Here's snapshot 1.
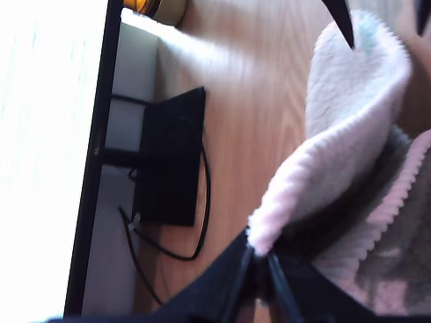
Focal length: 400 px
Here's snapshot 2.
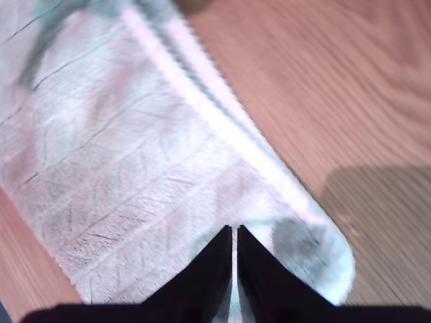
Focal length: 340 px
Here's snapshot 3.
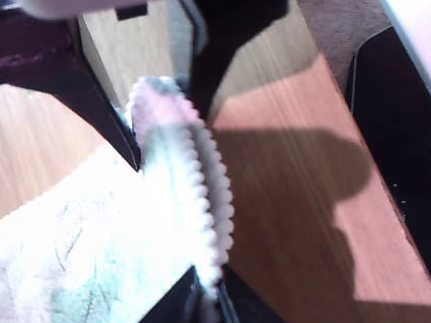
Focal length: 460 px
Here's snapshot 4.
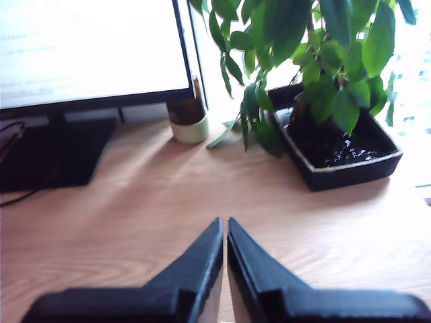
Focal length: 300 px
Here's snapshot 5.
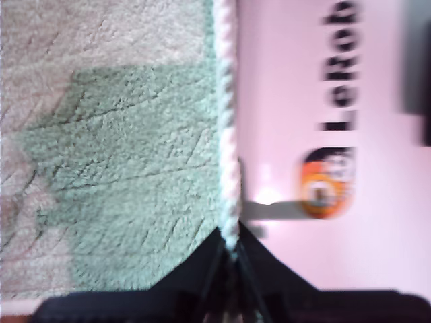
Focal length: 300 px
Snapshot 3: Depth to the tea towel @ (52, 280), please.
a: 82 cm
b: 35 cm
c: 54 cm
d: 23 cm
d: 23 cm
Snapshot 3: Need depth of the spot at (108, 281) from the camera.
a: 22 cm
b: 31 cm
a: 22 cm
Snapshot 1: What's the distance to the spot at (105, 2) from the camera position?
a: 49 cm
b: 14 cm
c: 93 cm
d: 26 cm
a: 49 cm
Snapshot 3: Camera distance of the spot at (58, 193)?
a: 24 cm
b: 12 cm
a: 24 cm
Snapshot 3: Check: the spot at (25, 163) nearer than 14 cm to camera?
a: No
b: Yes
a: No
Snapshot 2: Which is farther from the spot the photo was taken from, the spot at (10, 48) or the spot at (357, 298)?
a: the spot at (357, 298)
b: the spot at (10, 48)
b: the spot at (10, 48)
